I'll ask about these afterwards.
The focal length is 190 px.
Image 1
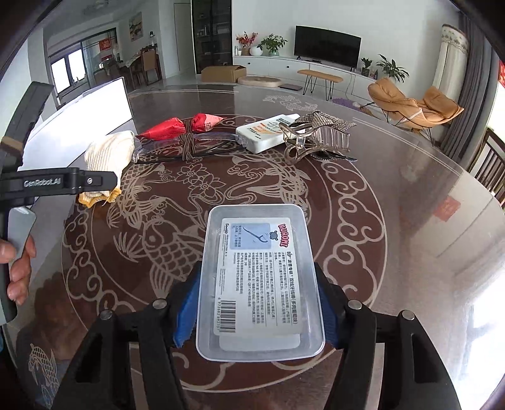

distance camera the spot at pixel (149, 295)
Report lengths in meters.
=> 0.113
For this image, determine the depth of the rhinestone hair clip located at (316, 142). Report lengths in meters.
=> 0.170
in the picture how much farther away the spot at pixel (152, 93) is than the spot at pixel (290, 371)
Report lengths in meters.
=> 0.373
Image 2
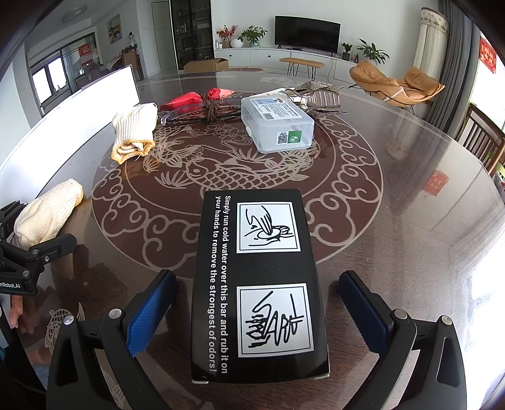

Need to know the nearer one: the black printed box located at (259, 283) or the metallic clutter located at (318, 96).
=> black printed box
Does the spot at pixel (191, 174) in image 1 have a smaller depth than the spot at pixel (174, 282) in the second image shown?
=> No
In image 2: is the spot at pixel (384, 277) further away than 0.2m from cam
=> No
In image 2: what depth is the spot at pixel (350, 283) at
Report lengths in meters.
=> 0.092
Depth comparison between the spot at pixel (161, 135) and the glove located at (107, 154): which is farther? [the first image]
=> spot at pixel (161, 135)
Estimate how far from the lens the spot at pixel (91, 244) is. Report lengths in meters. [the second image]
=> 0.127
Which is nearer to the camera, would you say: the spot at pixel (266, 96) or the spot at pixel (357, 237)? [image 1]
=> spot at pixel (357, 237)
